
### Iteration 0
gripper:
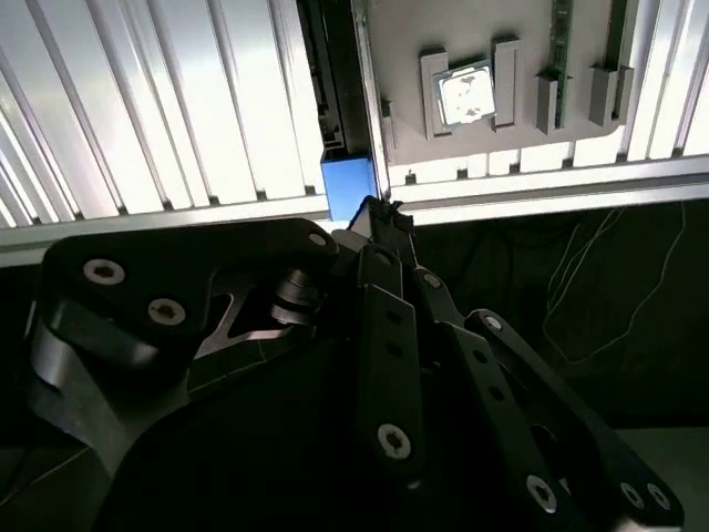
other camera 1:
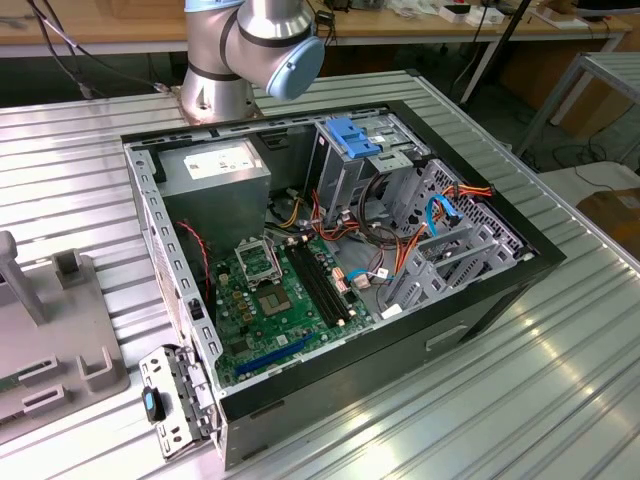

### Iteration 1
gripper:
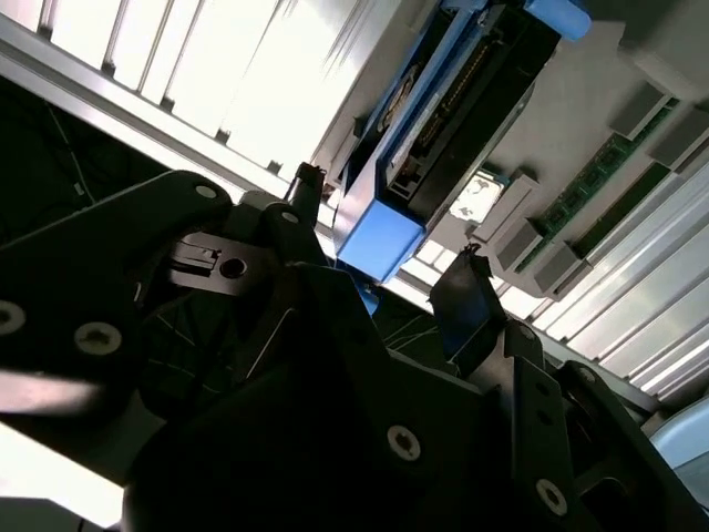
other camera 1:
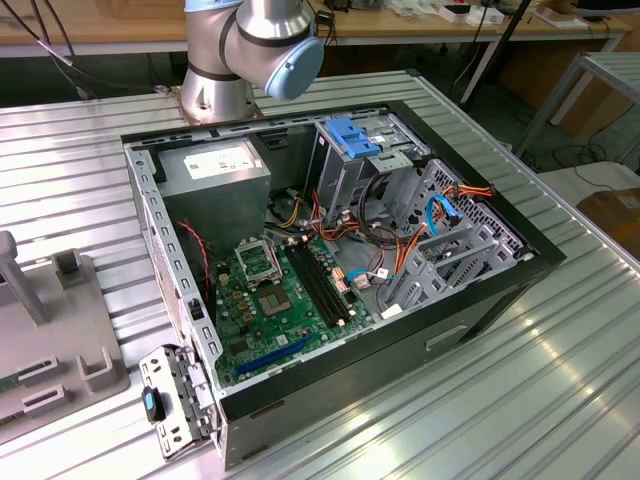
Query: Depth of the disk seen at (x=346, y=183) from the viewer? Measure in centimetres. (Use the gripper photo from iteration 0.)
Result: 17.6cm
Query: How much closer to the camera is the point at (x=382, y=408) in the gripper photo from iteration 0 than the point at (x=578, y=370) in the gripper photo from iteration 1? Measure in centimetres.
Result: 4.3cm
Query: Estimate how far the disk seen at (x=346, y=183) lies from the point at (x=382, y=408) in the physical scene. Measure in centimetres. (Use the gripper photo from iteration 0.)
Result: 11.9cm
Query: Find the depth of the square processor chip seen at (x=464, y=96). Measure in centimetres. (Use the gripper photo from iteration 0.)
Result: 28.8cm
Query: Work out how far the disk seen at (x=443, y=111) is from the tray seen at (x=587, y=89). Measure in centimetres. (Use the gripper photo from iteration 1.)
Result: 18.1cm
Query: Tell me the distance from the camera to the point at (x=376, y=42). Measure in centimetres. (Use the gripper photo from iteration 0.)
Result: 28.3cm
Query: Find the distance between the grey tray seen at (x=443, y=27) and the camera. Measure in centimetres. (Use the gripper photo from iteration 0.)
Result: 27.7cm
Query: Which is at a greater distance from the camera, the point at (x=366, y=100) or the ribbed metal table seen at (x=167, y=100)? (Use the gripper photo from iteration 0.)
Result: The ribbed metal table seen at (x=167, y=100)
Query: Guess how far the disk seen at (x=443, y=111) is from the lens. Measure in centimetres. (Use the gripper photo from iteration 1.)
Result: 13.6cm
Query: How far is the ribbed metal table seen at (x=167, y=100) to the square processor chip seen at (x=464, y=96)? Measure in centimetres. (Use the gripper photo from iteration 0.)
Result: 20.8cm
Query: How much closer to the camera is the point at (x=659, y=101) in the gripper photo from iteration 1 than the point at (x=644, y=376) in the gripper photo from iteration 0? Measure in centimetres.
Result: 129.8cm
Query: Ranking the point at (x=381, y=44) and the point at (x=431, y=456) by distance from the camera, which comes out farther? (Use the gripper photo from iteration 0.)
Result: The point at (x=381, y=44)
